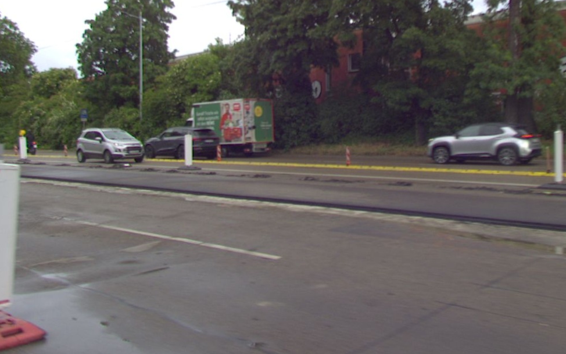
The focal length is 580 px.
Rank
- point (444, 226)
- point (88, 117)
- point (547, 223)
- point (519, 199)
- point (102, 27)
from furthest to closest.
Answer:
point (88, 117) → point (102, 27) → point (519, 199) → point (444, 226) → point (547, 223)

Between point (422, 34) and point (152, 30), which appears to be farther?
point (152, 30)

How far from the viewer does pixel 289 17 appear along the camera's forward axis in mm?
28356

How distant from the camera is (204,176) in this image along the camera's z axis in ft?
67.9

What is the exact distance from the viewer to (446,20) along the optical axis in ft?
78.3

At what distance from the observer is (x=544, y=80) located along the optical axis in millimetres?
23006

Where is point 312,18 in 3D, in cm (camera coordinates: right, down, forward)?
(140, -716, 2649)

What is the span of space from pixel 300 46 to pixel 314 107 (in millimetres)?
4418

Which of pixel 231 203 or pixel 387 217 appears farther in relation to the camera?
pixel 231 203

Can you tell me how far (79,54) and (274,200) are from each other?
3859 cm

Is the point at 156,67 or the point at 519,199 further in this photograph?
the point at 156,67

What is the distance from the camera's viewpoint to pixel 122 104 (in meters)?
45.5

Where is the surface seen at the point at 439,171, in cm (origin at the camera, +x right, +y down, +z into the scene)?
(529, -17, 1937)

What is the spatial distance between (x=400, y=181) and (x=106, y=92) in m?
34.4

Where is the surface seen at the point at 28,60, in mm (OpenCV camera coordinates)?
(-34137, -15353, 79002)

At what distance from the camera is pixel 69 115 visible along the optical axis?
55063 millimetres

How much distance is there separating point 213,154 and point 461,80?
1226cm

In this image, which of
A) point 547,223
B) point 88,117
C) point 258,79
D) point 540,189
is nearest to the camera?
point 547,223

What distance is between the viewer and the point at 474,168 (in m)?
20.2

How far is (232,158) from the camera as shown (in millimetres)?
25676

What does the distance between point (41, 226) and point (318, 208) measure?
16.5ft

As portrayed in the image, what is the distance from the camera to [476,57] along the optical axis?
24285 millimetres

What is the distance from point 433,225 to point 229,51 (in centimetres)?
3147
